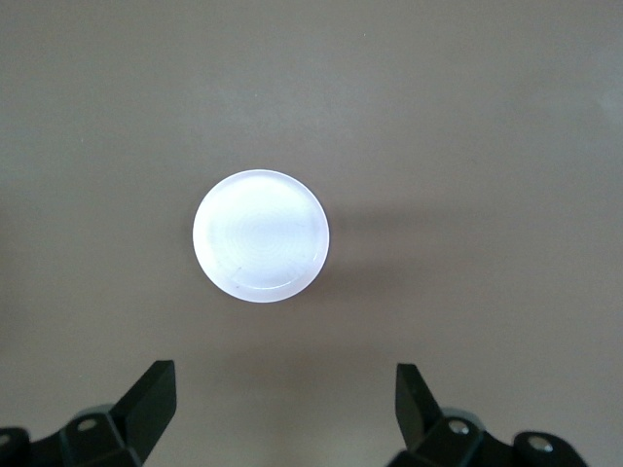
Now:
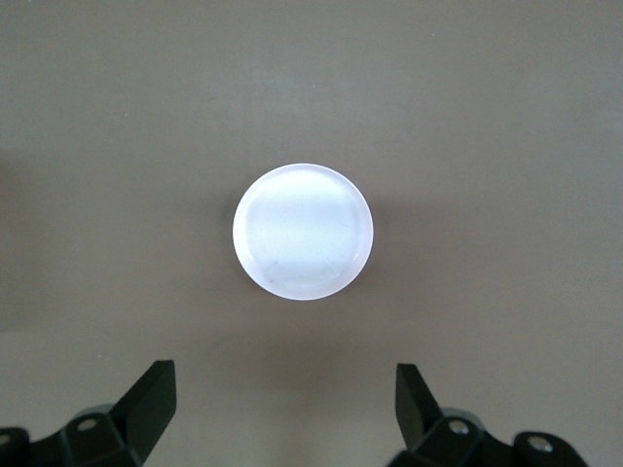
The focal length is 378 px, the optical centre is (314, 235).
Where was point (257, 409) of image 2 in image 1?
[239, 414]
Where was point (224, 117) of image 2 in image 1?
[174, 133]
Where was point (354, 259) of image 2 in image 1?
[315, 258]
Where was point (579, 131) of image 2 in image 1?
[519, 112]
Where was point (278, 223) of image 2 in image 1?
[238, 230]
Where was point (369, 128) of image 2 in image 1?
[314, 130]
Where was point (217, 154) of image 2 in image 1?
[172, 169]
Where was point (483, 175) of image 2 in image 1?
[431, 164]
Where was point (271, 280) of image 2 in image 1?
[236, 286]
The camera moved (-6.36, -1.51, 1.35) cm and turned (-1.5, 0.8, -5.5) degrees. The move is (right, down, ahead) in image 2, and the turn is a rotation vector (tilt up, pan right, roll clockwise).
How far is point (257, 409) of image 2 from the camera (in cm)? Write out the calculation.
In image 1: (239, 414)
Lens distortion: small
With the camera's turn undone = (239, 414) rotated by (1.5, -0.8, 5.5) degrees = (218, 394)
Parallax in x = 218 − 257 = -39 px
Pixels from centre = 218 − 314 = -96 px
Depth = (focal length × move right − pixels from centre × move ahead) ÷ parallax = (378 × (-6.36) − (-96) × 1.35) ÷ (-39) = (-2404.08 − (-129.6)) ÷ (-39) = -2274.48 ÷ (-39) = 58.3 cm
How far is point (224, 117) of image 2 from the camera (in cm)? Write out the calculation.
In image 1: (174, 133)
Lens distortion: small
With the camera's turn undone = (174, 133) rotated by (1.5, -0.8, 5.5) degrees = (178, 108)
Parallax in x = 178 − 224 = -46 px
Pixels from centre = 178 − 314 = -136 px
Depth = (focal length × move right − pixels from centre × move ahead) ÷ parallax = (378 × (-6.36) − (-136) × 1.35) ÷ (-46) = (-2404.08 − (-183.6)) ÷ (-46) = -2220.48 ÷ (-46) = 48.3 cm
